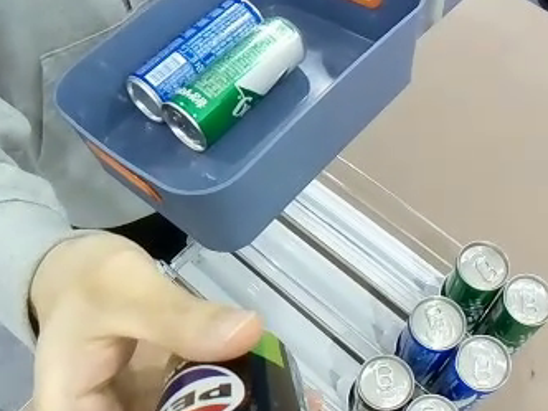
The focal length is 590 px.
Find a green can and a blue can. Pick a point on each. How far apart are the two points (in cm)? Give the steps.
Green can: pixel (207, 108), depth: about 45.6 cm
Blue can: pixel (231, 18), depth: about 48.9 cm
Gap in the image plane: about 9.8 cm
Depth gap = 48.9 - 45.6 = 3.3 cm
Total distance = sqrt(gap in the image plane^2 + depth gap^2) = sqrt(9.8^2 + 3.3^2) = 10.3 cm
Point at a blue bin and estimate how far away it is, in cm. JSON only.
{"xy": [225, 192], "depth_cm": 38.3}
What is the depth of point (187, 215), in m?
0.410
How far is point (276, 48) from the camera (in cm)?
47.3
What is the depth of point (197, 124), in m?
0.454
